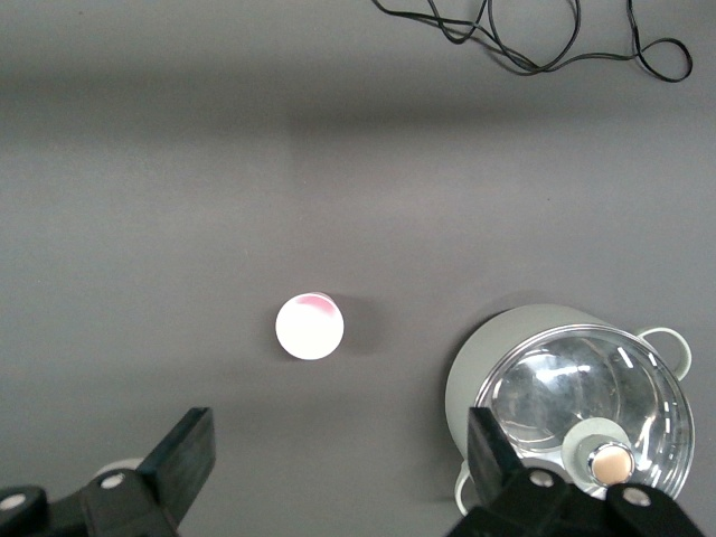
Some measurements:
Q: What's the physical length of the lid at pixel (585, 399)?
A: 23.6 centimetres.
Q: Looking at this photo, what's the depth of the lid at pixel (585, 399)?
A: 55.6 centimetres.
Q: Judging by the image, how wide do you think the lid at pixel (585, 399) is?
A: 16.1 centimetres.
